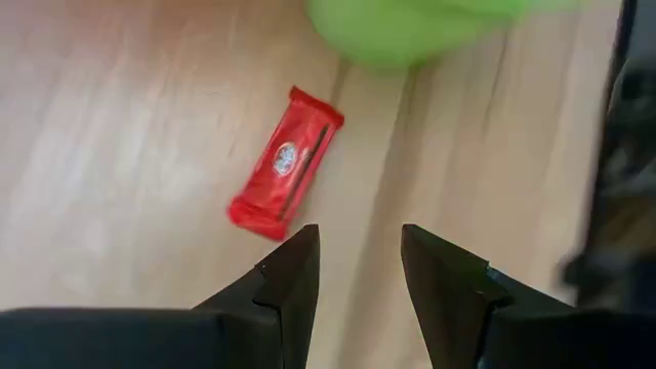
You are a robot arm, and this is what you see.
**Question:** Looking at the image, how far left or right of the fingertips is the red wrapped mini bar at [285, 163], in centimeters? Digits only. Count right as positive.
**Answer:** -3.8

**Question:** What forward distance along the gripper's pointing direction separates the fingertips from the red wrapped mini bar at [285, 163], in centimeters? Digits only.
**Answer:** 10.1

